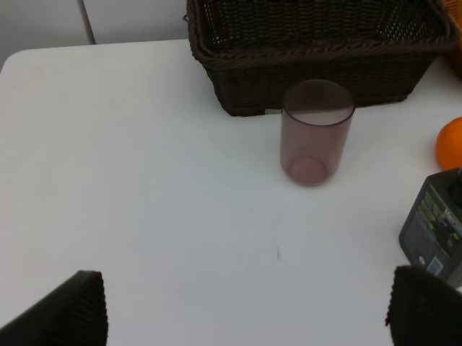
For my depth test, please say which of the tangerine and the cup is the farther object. tangerine
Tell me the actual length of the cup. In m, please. 0.113
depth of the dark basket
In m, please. 0.471
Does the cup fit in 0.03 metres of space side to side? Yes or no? no
